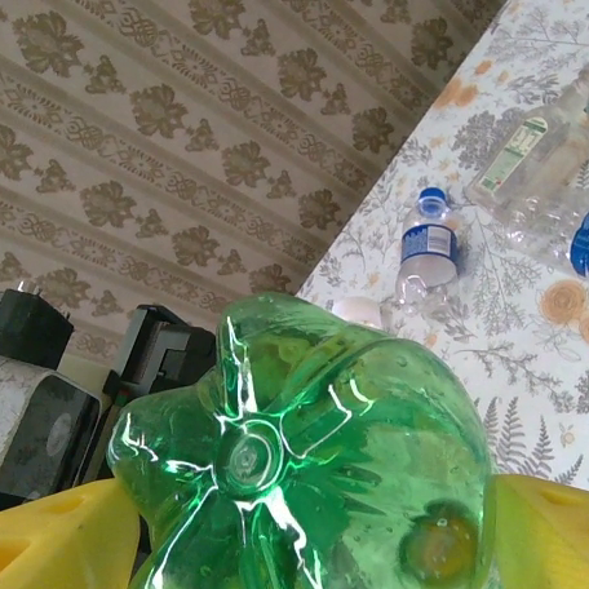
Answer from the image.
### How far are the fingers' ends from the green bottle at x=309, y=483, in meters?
0.015m

